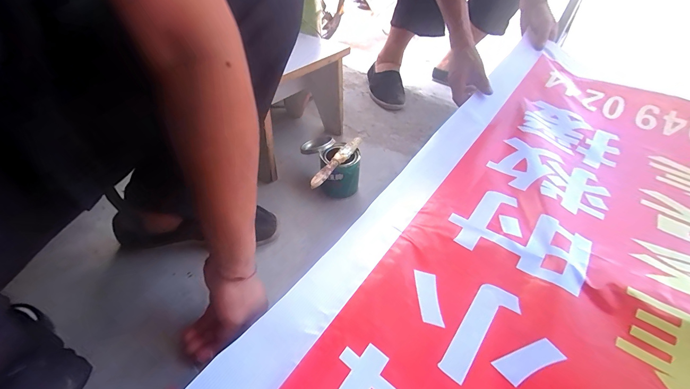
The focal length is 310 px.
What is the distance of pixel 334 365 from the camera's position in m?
0.360

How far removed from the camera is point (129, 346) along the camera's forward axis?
16.45 inches

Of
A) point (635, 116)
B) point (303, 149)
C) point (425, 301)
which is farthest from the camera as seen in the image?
point (635, 116)

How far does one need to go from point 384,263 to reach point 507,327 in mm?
172

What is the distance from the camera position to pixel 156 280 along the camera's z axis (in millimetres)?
489

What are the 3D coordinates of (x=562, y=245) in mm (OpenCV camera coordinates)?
(315, 74, 446)

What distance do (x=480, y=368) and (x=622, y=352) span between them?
170 millimetres

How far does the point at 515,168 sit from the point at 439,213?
0.625 ft

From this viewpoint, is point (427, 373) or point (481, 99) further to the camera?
point (481, 99)

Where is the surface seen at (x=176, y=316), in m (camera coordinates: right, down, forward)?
(-0.246, 0.179, 0.451)

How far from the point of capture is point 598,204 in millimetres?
517

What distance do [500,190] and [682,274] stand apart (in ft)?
0.830

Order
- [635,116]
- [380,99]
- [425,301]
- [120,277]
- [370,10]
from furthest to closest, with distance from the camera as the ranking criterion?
[370,10] > [380,99] > [635,116] > [120,277] > [425,301]

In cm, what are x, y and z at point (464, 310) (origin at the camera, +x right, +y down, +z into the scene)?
(15.8, 15.2, 40.7)

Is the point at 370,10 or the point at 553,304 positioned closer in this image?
the point at 553,304

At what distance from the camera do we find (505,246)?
1.498ft

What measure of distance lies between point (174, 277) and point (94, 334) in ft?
0.383

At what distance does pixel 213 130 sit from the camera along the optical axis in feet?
0.925

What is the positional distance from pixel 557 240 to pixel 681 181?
0.352 m

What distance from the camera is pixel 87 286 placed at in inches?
18.38

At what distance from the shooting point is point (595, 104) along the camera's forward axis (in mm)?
729

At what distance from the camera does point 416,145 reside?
0.796 meters

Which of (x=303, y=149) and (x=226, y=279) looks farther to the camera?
(x=303, y=149)
